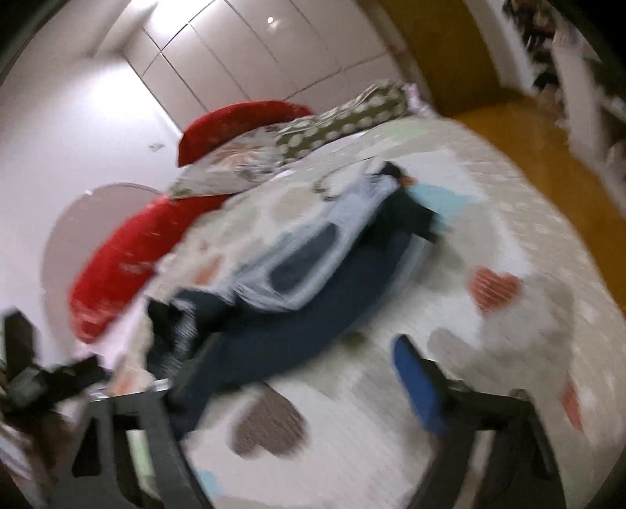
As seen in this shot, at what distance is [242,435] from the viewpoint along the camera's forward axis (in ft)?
0.545

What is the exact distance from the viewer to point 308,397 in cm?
16.7

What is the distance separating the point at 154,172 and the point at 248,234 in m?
1.917

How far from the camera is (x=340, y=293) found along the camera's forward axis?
210 millimetres

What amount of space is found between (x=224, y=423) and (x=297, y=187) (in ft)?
1.407

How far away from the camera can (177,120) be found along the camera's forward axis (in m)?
1.896

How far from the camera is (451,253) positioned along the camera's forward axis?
0.593 feet

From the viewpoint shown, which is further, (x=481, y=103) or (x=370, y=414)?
(x=481, y=103)

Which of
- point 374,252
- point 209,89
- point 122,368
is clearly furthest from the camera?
point 209,89

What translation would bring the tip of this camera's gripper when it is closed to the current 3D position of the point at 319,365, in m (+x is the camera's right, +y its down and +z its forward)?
(0.007, 0.041, 0.054)

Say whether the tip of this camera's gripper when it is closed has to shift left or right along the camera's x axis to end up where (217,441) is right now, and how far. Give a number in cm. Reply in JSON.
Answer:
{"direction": "left", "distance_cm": 8.7}

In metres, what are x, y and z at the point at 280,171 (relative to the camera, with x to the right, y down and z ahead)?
(-0.086, -0.294, 0.677)

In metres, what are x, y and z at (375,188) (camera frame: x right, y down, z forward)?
(0.071, -0.087, 0.242)

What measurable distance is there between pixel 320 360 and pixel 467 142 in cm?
38.0

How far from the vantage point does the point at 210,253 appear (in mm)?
513

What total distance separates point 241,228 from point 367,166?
0.948 feet

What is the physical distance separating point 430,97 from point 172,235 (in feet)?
8.327

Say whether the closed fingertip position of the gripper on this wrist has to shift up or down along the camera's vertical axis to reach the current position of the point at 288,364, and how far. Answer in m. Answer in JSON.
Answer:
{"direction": "down", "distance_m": 0.043}

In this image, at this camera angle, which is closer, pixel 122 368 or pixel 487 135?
pixel 122 368

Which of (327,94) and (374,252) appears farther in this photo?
(327,94)

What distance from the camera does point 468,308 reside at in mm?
144

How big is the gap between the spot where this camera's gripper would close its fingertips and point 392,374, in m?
0.068

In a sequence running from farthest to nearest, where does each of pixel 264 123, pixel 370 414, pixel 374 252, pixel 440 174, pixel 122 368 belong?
pixel 264 123 → pixel 122 368 → pixel 440 174 → pixel 374 252 → pixel 370 414

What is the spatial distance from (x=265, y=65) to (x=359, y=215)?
2.103 m

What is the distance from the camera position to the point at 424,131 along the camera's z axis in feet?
1.180

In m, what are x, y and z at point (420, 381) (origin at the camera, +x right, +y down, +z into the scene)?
(0.044, 0.044, 0.080)

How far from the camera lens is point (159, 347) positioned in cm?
30.0
